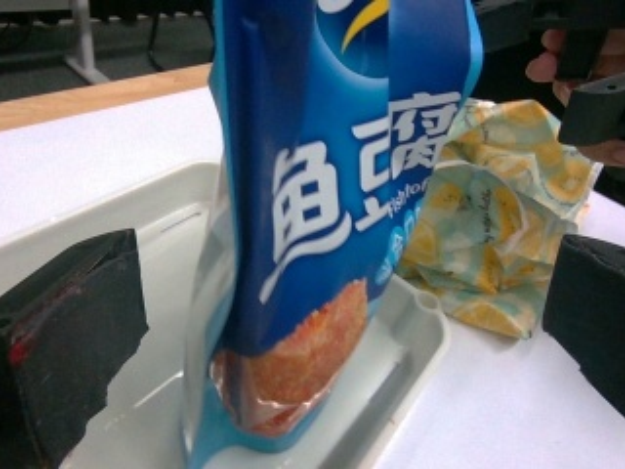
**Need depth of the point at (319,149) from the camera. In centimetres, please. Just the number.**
12

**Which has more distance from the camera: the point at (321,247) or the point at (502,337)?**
point at (502,337)

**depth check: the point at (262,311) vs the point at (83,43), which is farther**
point at (83,43)

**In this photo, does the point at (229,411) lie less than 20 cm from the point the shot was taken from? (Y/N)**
Y

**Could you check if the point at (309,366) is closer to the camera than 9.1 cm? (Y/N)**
N

